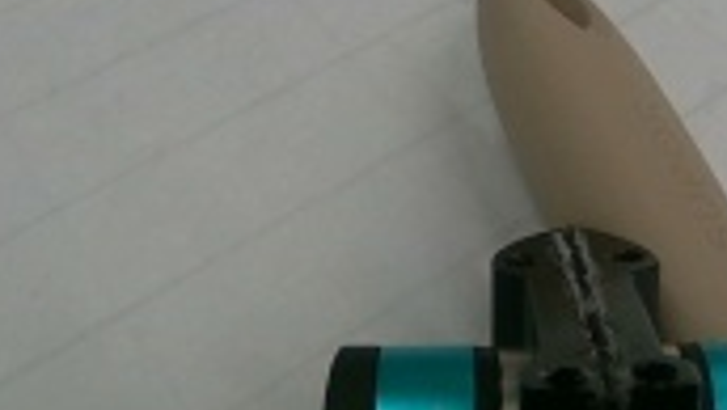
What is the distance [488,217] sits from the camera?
123mm

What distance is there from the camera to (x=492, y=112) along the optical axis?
133mm

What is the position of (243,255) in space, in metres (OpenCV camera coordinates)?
(-0.015, 0.007, 0.122)

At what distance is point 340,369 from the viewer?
8.4cm

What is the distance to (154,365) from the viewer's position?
0.374 feet

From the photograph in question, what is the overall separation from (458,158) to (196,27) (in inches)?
1.85

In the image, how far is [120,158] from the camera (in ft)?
0.437

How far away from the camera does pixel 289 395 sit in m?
0.111

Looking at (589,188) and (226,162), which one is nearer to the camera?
(589,188)

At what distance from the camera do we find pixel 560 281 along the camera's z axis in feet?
0.282

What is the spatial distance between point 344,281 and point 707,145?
0.056 meters

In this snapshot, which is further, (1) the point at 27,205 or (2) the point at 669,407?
(1) the point at 27,205

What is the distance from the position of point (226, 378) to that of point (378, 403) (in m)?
0.037

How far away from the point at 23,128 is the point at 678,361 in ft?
0.330

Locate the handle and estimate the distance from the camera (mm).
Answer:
(623, 133), 101 mm

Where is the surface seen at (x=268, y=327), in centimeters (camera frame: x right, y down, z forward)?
(-1.2, 1.5, 11.6)

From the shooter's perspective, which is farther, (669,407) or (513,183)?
(513,183)

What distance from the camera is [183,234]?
125 mm
